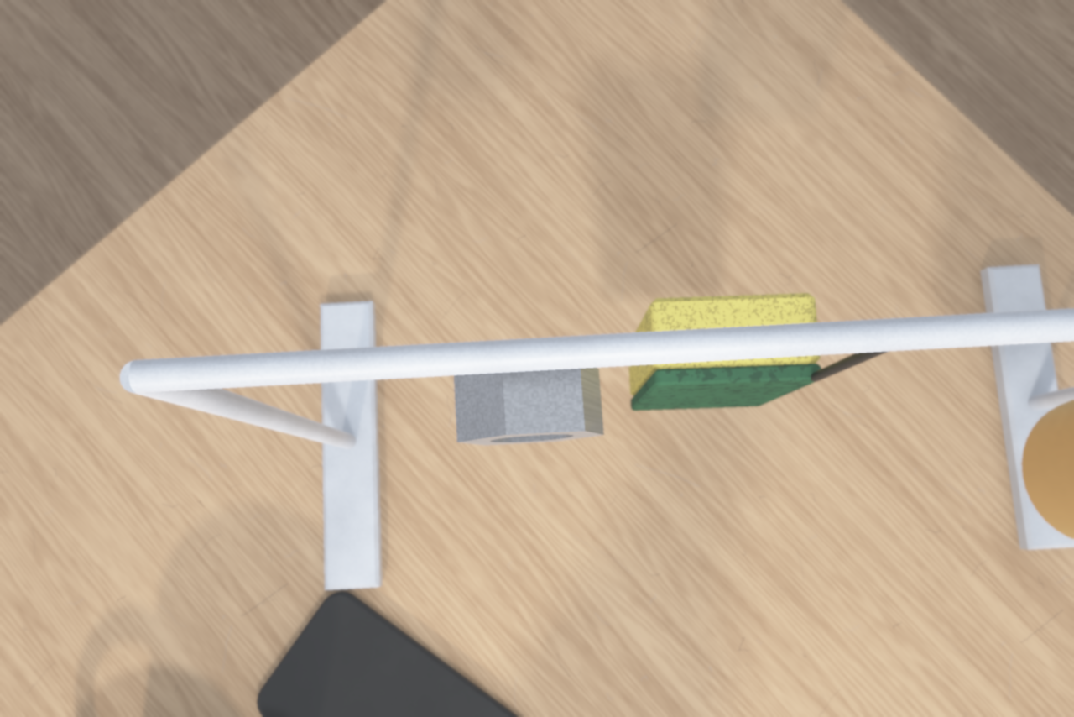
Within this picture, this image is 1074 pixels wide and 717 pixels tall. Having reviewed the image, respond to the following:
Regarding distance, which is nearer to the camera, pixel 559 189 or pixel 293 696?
pixel 293 696

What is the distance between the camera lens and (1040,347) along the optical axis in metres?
0.49

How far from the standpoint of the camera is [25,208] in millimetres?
1264

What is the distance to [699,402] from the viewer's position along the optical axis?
0.38m

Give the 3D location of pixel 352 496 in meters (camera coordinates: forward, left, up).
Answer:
(0.477, 0.102, -0.076)

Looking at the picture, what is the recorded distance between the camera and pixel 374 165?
1.709 feet

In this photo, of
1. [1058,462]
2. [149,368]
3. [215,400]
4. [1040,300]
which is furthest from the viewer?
[1040,300]

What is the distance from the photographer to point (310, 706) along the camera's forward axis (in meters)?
0.46

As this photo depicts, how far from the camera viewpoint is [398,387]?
0.50 metres

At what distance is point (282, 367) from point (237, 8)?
127.7cm

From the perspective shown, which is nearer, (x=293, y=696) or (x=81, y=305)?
(x=293, y=696)

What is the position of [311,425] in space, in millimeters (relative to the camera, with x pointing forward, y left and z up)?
(388, 101, -30)

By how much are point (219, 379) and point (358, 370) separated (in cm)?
3.6

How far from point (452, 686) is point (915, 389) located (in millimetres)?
310

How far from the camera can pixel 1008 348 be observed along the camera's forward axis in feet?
1.61

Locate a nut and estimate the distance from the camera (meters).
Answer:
(528,406), 0.237 meters

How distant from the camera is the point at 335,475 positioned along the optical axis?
47.9 centimetres

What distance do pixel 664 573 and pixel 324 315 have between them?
241mm
